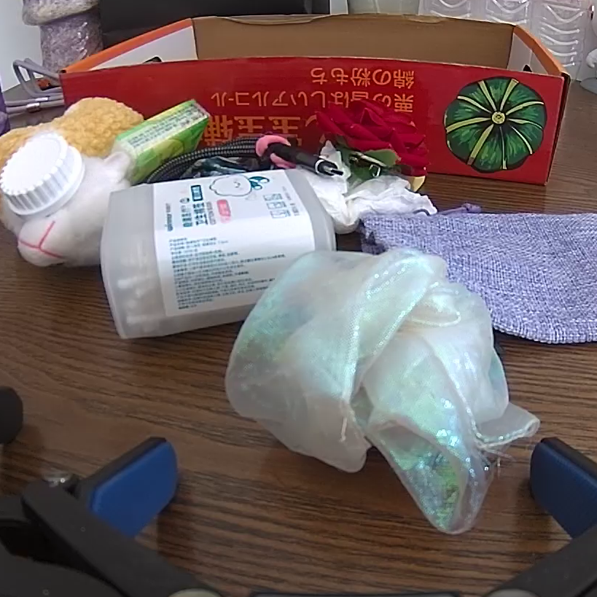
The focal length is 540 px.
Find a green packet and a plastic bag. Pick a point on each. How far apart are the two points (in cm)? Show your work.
Green packet: at (173, 132), depth ~ 26.9 cm
Plastic bag: at (360, 352), depth ~ 10.9 cm
Offset across the image ~ 14.5 cm
Depth offset = 26.9 - 10.9 = 16.0 cm
Total distance = sqrt(offset across the image**2 + depth offset**2) = sqrt(14.5**2 + 16.0**2) = 21.6 cm
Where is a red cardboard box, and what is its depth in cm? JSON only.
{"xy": [485, 92], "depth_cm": 27.6}
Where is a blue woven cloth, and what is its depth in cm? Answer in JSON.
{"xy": [555, 280], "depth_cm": 22.0}
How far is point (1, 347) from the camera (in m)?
0.194
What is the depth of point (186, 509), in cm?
14.2
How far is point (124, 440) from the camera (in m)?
0.160
